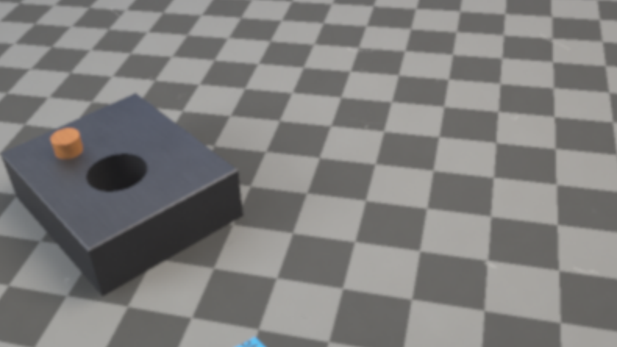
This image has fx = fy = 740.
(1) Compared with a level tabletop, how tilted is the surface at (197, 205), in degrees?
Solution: 90
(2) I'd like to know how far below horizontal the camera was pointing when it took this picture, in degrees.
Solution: 39
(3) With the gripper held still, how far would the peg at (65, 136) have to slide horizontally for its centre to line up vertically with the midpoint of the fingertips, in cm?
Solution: 20
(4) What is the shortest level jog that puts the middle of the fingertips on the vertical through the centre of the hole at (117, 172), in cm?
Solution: 17
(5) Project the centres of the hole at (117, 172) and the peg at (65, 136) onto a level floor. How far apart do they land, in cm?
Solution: 3
